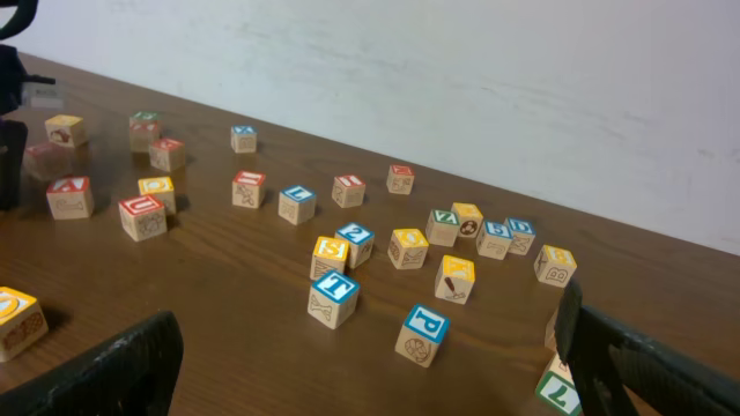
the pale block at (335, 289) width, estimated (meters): 0.040
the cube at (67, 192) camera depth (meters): 0.347
